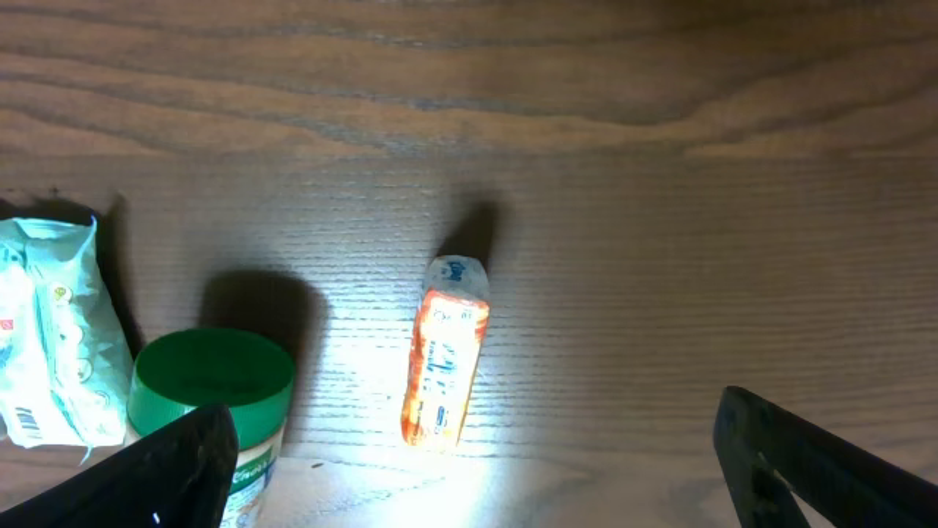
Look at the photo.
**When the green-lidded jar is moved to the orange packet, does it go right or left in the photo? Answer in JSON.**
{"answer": "right"}

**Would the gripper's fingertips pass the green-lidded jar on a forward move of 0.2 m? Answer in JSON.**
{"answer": true}

